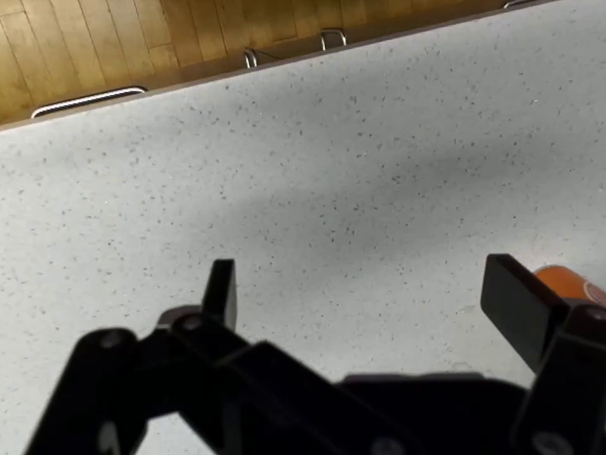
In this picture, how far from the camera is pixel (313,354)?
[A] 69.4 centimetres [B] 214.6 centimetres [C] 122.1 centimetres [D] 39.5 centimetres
[D] 39.5 centimetres
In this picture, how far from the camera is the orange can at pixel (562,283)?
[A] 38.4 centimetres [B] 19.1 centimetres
[A] 38.4 centimetres
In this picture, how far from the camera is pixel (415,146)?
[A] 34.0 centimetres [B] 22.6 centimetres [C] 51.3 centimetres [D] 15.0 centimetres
[A] 34.0 centimetres
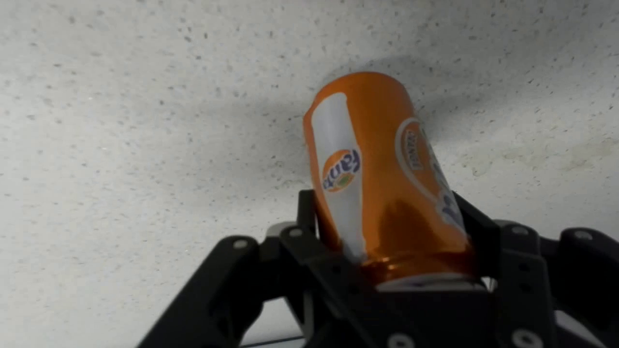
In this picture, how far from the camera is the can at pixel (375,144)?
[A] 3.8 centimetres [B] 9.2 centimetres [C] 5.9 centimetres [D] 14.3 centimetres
[D] 14.3 centimetres
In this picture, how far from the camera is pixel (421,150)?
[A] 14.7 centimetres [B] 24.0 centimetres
[A] 14.7 centimetres
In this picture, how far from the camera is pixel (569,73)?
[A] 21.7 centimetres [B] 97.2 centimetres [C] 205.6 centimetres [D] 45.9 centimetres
[A] 21.7 centimetres
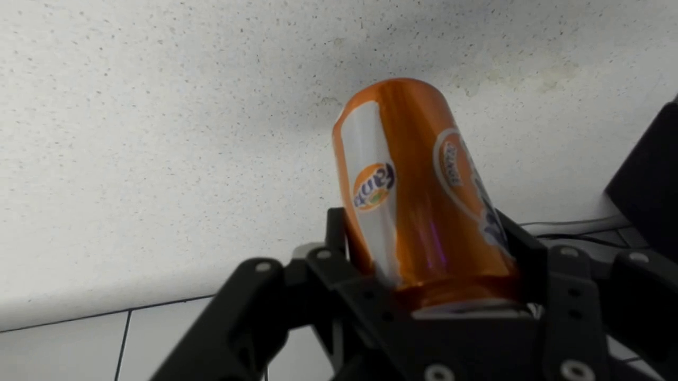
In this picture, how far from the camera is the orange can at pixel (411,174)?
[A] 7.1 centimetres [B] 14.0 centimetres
[B] 14.0 centimetres
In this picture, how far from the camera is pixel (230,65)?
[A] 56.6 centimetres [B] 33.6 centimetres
[B] 33.6 centimetres
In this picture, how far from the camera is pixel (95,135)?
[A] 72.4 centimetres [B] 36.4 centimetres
[B] 36.4 centimetres
